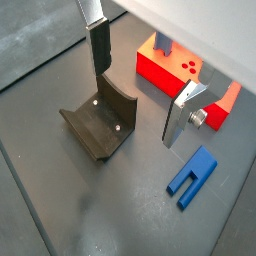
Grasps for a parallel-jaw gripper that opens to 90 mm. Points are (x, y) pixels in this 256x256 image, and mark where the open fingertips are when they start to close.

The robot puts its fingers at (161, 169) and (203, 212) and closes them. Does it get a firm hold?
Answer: Yes

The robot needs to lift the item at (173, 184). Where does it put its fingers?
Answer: [[179, 161], [205, 194]]

